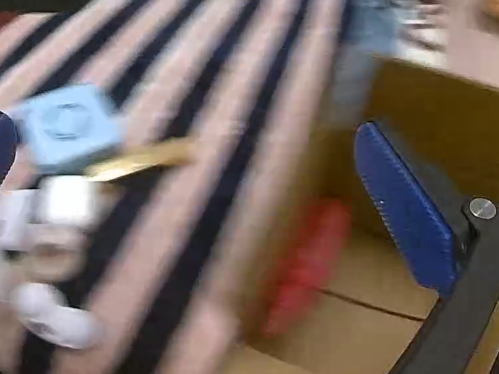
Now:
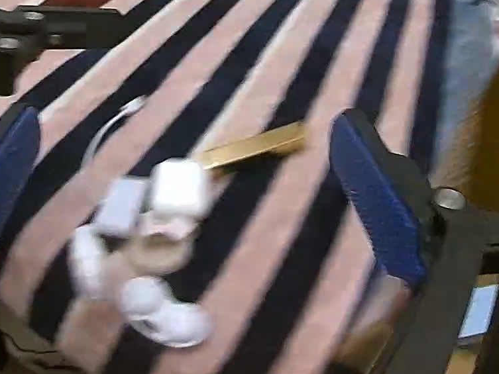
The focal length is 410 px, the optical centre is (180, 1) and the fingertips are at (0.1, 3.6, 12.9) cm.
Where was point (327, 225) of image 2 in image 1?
[207, 236]
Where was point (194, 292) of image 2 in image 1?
[84, 298]
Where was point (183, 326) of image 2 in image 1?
[75, 329]
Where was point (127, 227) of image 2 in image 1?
[19, 237]
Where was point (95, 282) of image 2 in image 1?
out of view
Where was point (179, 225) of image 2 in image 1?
[68, 236]
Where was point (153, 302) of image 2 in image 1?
[46, 307]
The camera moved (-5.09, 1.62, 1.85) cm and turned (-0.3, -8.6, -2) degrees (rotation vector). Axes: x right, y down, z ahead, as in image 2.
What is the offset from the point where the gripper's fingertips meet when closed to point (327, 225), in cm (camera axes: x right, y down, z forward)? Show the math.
Same point in image 1: (207, 236)
Lens distortion: too large to triangulate
Depth by eye ≈ 25.6 cm
Right of the camera ≈ 10.9 cm
Down from the camera ≈ 16.6 cm
From the fingertips = (right, down, depth) − fingertips = (10.9, 16.6, 25.6) − (0.1, 3.6, 12.9) = (10.8, 13.0, 12.7) cm
Between the fingers? no
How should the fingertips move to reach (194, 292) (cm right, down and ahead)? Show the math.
Same point in image 1: (84, 298)
Lens distortion: too large to triangulate
Depth by eye ≈ 22.1 cm
Right of the camera ≈ 0.9 cm
Down from the camera ≈ 19.4 cm
From the fingertips = (right, down, depth) − fingertips = (0.9, 19.4, 22.1) − (0.1, 3.6, 12.9) = (0.8, 15.8, 9.2) cm
Between the fingers? no
